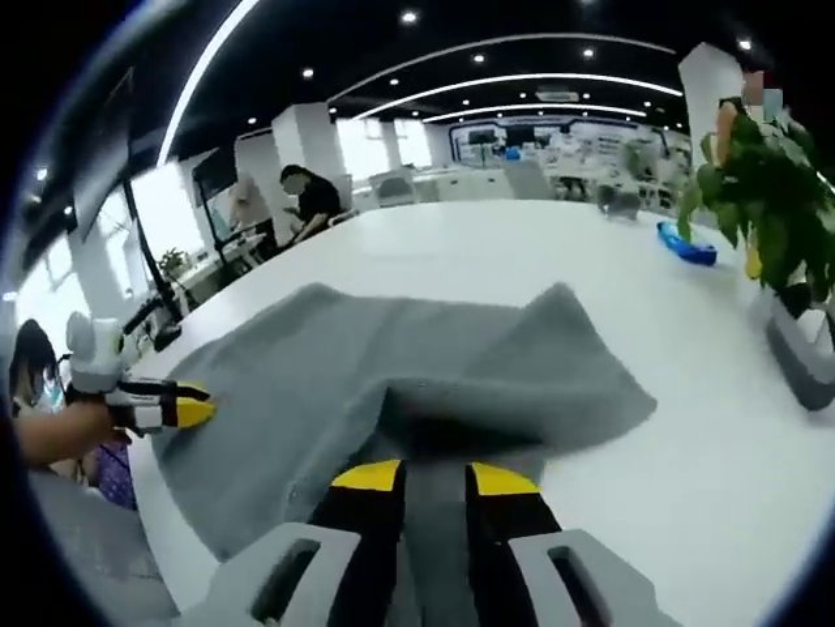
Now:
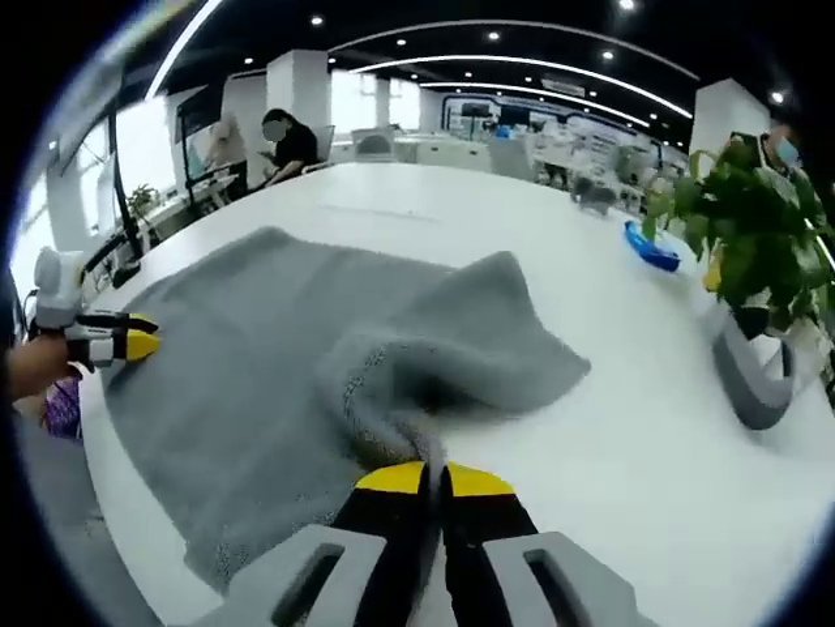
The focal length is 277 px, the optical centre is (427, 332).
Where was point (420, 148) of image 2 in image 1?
[440, 184]
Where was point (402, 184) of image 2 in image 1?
[433, 225]
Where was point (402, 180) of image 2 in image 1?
[432, 220]
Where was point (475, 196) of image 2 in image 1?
[507, 225]
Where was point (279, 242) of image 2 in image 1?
[328, 299]
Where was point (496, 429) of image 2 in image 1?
[580, 464]
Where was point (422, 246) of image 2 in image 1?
[470, 286]
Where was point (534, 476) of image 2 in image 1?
[621, 503]
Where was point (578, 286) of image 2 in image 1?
[629, 302]
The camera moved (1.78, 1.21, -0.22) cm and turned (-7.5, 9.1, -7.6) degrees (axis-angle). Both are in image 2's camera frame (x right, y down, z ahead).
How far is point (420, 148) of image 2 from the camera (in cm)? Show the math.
Match in image 1: (440, 184)
Lens distortion: too large to triangulate
Depth by eye ≈ 223.1 cm
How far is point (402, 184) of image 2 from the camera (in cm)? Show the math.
Match in image 1: (433, 225)
Lens distortion: too large to triangulate
Depth by eye ≈ 63.4 cm
